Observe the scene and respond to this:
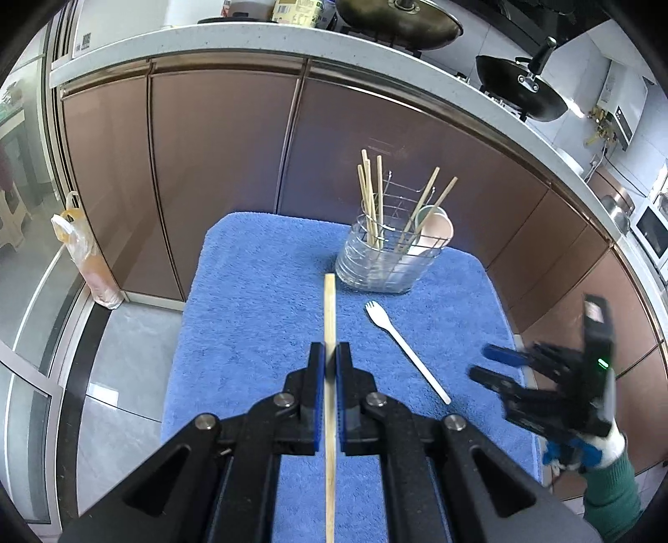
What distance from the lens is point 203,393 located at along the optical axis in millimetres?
250

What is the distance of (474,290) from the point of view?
1.588 feet

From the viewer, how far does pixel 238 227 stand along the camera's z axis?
1.395 ft

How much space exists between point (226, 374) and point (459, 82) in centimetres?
52.5

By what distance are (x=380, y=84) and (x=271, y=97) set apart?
16.5 cm

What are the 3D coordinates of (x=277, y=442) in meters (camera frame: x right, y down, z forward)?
(-0.016, 0.049, 0.065)

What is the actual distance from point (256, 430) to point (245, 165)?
429 millimetres

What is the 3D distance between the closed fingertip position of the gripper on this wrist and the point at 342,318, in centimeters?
23.7

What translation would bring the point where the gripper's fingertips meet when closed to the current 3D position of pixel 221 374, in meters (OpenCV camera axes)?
(-0.130, 0.076, 0.140)

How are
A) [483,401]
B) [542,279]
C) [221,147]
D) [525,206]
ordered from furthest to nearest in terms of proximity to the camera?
[542,279]
[525,206]
[221,147]
[483,401]

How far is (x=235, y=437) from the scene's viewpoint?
62mm

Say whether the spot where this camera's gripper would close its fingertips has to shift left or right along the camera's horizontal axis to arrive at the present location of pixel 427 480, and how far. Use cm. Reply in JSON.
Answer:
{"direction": "right", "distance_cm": 2.3}

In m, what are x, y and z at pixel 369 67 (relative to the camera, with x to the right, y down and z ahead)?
(0.054, -0.301, 0.265)

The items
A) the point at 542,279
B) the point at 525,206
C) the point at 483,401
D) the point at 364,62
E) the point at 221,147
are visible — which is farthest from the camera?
the point at 542,279

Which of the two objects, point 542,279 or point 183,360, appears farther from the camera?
point 542,279

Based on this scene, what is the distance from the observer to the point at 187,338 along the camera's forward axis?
0.28 metres

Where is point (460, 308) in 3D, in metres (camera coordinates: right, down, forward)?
(0.244, 0.052, 0.437)

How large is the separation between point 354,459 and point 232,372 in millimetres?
177

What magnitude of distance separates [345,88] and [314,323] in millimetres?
348

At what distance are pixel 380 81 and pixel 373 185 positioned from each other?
0.670ft

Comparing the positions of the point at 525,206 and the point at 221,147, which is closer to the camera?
the point at 221,147

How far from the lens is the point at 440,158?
38.6cm

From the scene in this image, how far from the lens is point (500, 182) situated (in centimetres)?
41.3

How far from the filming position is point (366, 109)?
326 millimetres

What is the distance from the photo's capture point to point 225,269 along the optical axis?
366 mm

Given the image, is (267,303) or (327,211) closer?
(267,303)

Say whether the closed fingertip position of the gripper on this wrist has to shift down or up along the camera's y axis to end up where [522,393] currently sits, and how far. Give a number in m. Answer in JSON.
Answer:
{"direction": "down", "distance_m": 0.067}
